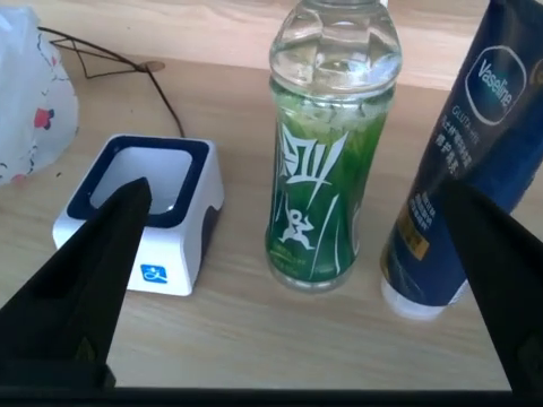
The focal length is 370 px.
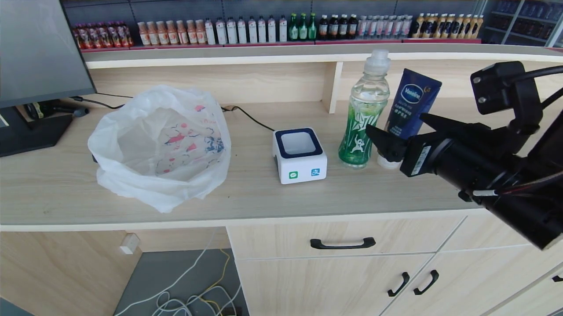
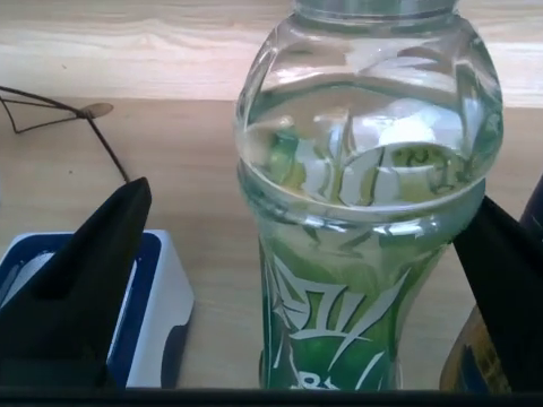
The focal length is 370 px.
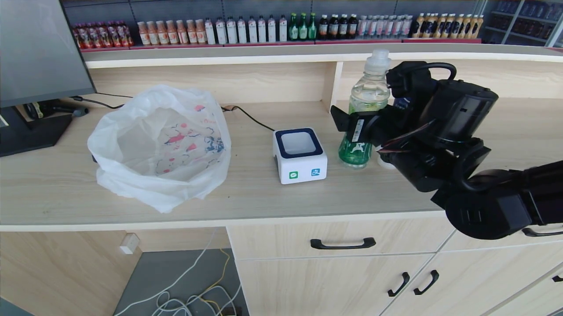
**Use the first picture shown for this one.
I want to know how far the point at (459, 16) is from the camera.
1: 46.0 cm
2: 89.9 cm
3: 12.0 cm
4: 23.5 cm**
1: 46.0 cm

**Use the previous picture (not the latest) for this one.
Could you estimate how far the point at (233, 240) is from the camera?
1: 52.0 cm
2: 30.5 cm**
2: 30.5 cm

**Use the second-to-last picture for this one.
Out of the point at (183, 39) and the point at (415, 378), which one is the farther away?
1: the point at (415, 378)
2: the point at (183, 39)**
2: the point at (183, 39)

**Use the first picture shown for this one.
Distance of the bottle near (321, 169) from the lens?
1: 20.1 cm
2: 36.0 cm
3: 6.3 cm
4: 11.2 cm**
1: 20.1 cm

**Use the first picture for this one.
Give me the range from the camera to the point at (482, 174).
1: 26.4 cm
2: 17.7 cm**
2: 17.7 cm

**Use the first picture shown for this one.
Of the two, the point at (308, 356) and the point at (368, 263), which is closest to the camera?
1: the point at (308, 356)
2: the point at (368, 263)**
1: the point at (308, 356)

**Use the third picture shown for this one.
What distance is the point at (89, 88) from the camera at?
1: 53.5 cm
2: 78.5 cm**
1: 53.5 cm

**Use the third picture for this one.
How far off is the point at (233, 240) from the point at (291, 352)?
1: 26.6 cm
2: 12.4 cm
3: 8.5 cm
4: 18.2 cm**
4: 18.2 cm

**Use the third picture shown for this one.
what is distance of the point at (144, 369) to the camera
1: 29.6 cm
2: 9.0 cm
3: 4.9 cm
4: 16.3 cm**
4: 16.3 cm

